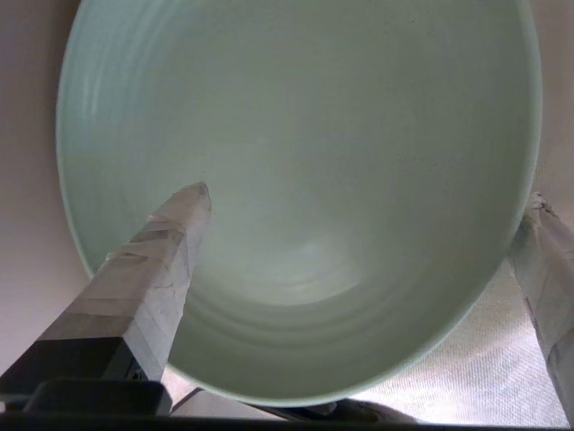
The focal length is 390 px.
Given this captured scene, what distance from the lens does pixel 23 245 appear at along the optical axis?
19.0 centimetres

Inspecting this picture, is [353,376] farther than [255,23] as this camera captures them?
No

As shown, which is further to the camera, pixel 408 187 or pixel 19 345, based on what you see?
pixel 19 345

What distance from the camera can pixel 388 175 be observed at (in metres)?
0.148

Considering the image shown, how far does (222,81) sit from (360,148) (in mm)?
68

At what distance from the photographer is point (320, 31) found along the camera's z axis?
15.0 centimetres

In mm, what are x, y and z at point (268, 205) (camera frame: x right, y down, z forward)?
(-8, -4, 171)

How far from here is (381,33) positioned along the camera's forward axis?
0.459ft

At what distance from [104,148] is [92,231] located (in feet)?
0.131

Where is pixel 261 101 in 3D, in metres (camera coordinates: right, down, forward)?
(-0.011, -0.049, 0.168)

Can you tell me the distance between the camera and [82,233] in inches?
7.19

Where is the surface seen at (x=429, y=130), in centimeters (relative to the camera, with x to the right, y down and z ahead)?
(5.3, -3.1, 13.6)

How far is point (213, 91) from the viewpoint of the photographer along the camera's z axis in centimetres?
17.4

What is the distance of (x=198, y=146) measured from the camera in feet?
0.589

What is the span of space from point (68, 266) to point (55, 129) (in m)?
0.069

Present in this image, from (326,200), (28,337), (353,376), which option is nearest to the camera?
(353,376)

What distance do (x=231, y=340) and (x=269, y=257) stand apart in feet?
0.124

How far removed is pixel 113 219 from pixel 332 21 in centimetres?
13.4

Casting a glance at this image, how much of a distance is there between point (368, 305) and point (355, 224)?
0.108 ft

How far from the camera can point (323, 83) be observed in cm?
15.6

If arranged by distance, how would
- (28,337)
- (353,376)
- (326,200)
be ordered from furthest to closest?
(28,337) → (326,200) → (353,376)

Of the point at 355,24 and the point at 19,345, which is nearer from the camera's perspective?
the point at 355,24

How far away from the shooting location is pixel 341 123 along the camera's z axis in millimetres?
156
